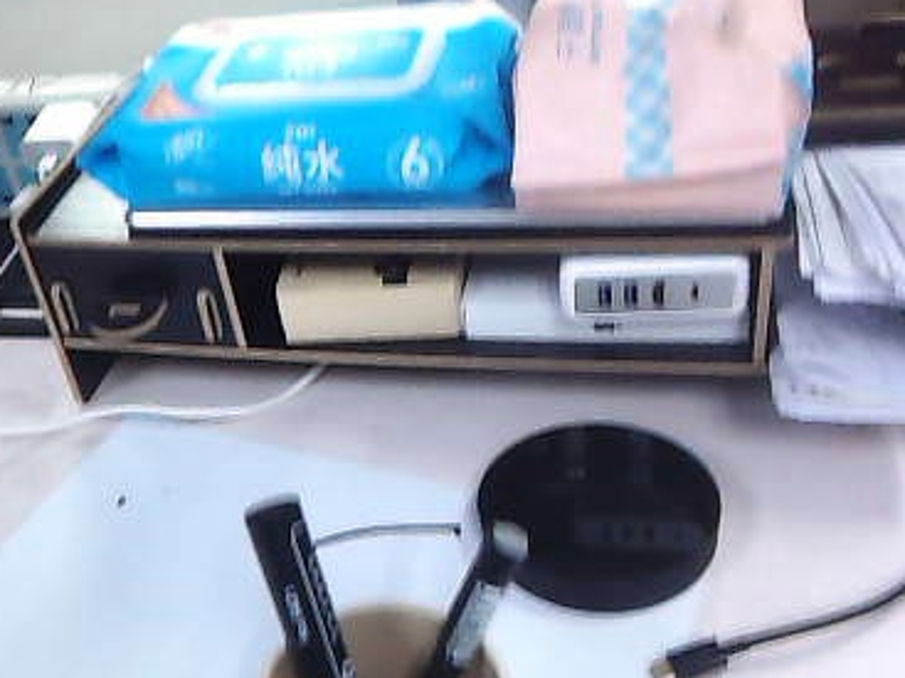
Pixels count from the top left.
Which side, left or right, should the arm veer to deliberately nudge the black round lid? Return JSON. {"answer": "right"}
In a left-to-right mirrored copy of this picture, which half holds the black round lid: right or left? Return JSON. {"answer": "left"}
